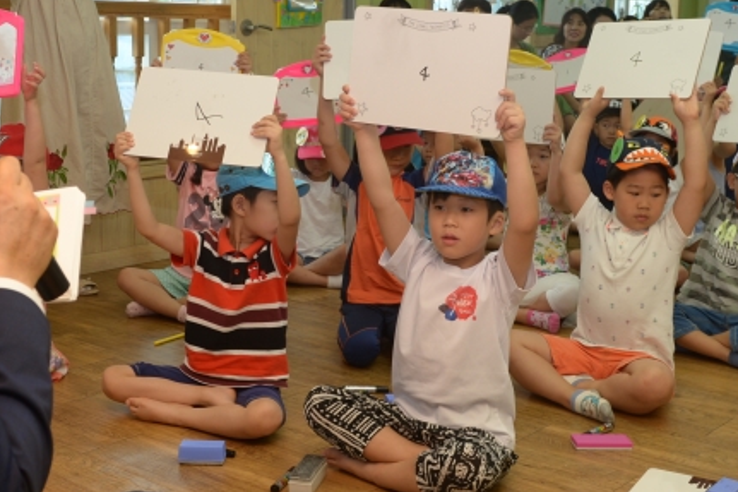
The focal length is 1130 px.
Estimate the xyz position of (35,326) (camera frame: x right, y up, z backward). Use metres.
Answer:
(-0.32, -0.08, -1.06)

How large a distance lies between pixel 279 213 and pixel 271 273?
17 centimetres

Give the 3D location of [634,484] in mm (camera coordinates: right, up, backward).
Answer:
(651, -585, -2851)

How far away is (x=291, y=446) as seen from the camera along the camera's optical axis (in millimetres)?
3027

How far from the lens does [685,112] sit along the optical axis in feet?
11.2

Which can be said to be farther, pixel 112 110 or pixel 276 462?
pixel 112 110

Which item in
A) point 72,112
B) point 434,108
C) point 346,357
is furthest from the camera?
point 72,112

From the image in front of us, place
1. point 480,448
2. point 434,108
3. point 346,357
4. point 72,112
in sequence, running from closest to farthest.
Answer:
point 480,448 < point 434,108 < point 346,357 < point 72,112

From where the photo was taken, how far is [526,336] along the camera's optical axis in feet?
12.0

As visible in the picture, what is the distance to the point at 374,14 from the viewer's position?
3190mm

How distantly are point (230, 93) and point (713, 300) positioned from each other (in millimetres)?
1919

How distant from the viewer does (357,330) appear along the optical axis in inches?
149

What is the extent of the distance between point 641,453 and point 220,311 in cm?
121

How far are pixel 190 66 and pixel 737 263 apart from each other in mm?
2110

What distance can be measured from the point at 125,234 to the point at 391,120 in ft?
7.65

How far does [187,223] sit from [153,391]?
1266mm

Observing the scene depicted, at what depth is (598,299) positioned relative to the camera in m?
3.54

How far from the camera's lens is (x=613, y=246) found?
11.4ft

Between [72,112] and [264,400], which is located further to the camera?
[72,112]

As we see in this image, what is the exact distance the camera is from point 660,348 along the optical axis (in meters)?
3.49

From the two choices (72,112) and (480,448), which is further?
(72,112)

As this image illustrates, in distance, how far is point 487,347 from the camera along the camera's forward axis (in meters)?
2.76

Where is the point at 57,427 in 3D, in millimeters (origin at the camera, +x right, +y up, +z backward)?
(-866, -503, -3118)
